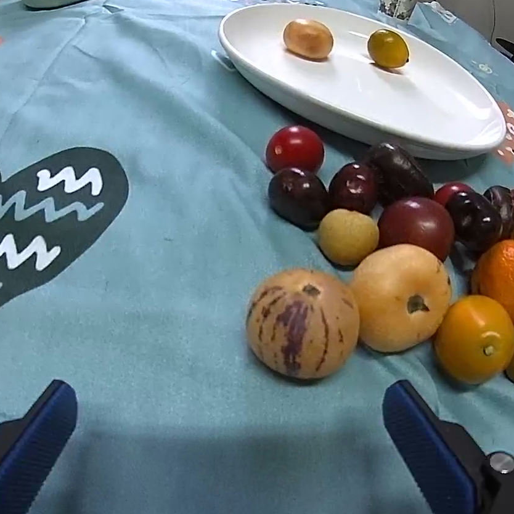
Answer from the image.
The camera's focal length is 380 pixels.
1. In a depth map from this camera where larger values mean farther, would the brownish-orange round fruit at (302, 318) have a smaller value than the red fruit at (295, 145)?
yes
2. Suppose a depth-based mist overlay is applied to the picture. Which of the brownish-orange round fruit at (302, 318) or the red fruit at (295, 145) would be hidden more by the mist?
the red fruit
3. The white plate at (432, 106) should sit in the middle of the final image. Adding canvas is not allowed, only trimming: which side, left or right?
left
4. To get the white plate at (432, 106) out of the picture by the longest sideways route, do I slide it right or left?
left
